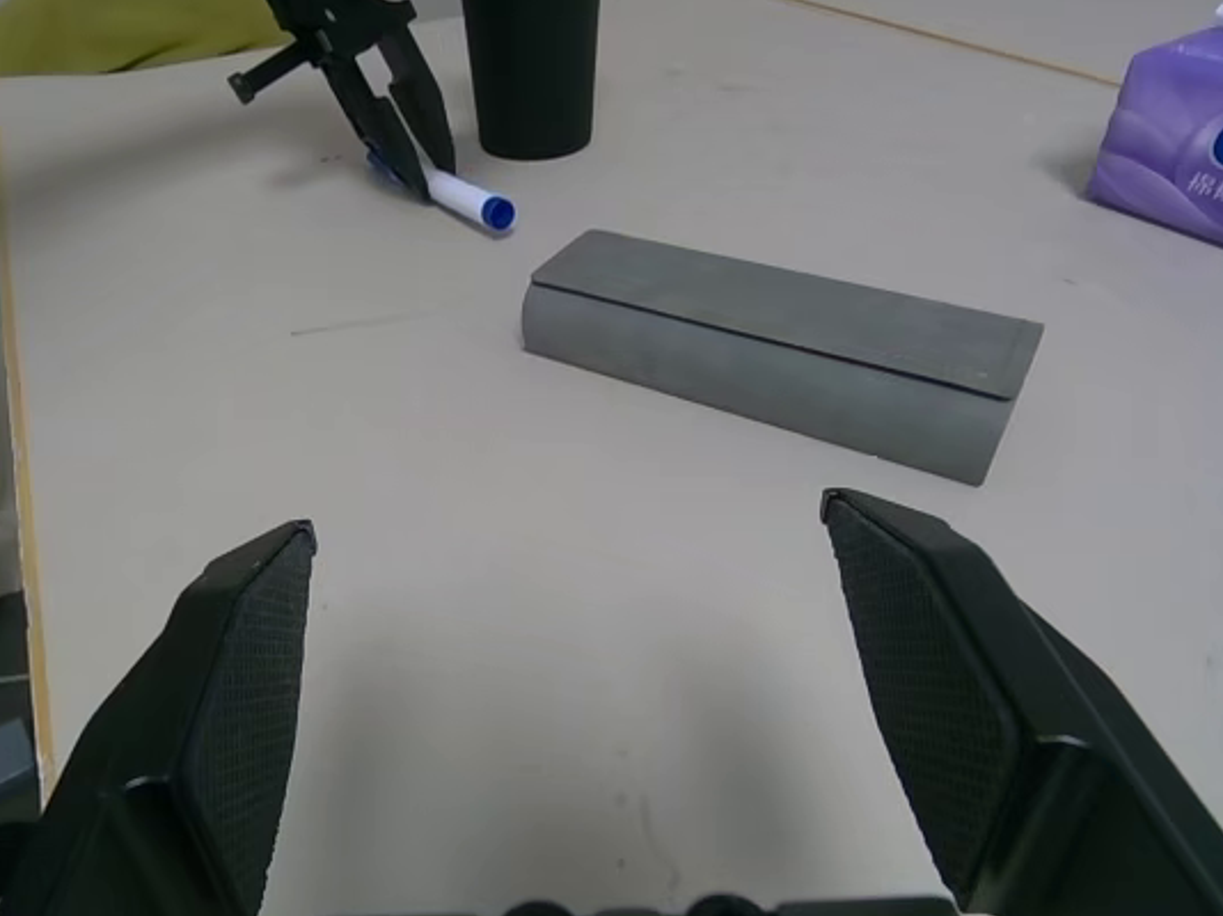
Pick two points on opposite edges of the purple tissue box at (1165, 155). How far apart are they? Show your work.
True size: about 6.9 cm
Edges: (1165, 44), (1165, 223)
Size in pixels = 223 - 44 = 179 px
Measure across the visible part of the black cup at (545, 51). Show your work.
True size: about 6.5 cm
Edges: (470, 51), (596, 51)
Size in pixels = 596 - 470 = 126 px
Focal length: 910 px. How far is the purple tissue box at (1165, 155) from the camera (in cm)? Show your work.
Depth = focal length * true size / size in pixels = 910 * 6.9 / 179 = 35.1 cm
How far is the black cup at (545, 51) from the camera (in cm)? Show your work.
Depth = focal length * true size / size in pixels = 910 * 6.5 / 126 = 46.9 cm
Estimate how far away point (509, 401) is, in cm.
30.6
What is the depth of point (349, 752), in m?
0.202
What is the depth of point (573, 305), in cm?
31.0
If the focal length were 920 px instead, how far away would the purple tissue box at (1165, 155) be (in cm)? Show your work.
Depth = focal length * true size / size in pixels = 920 * 6.9 / 179 = 35.5 cm
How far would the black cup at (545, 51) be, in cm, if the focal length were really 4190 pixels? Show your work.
Depth = focal length * true size / size in pixels = 4190 * 6.5 / 126 = 216.2 cm
